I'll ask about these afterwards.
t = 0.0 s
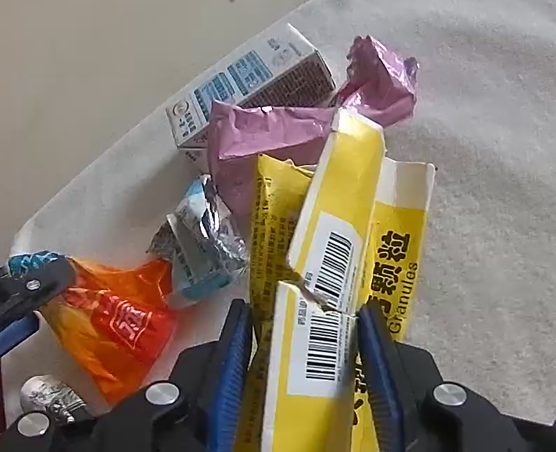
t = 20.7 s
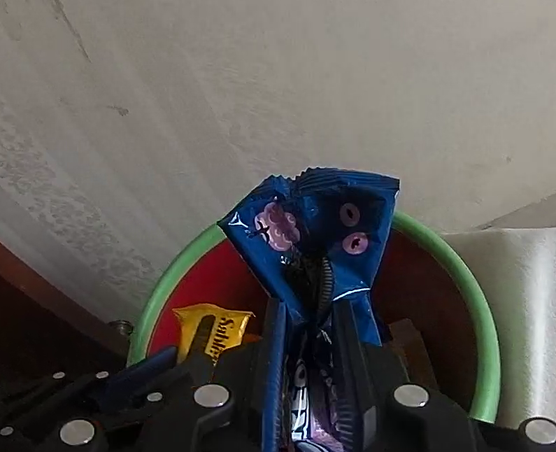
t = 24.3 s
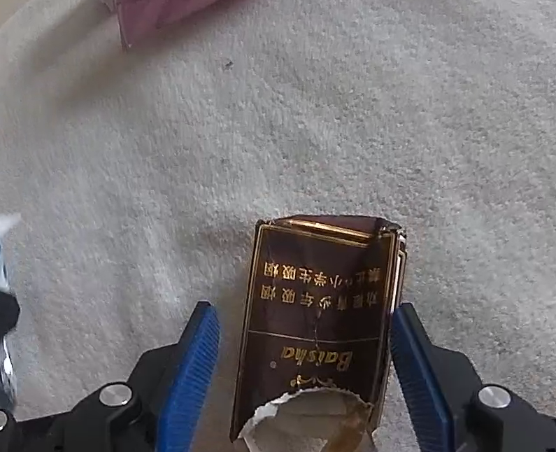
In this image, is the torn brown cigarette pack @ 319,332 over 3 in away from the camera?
Yes.
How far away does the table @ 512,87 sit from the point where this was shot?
About 6.1 in.
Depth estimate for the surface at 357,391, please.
About 4.8 in.
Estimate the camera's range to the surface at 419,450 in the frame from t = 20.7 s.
About 2.6 in.
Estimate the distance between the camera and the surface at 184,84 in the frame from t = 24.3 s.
About 8.1 in.
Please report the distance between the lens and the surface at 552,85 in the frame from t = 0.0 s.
About 8.4 in.
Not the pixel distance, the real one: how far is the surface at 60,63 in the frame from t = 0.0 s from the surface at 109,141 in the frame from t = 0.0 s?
About 6.5 in.
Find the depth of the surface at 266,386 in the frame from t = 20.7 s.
About 3.3 in.
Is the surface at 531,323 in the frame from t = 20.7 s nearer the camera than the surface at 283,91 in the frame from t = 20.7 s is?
Yes.
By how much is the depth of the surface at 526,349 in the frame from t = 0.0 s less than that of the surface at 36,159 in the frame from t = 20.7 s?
9.5 in.
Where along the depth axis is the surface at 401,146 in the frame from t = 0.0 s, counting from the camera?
About 9.6 in.
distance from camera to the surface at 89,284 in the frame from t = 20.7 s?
About 23.1 in.
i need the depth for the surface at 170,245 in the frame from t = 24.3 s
About 7.1 in.
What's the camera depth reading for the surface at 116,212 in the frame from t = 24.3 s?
About 7.7 in.
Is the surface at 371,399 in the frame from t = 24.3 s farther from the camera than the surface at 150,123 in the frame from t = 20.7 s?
No.
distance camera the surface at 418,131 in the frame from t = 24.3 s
About 6.4 in.
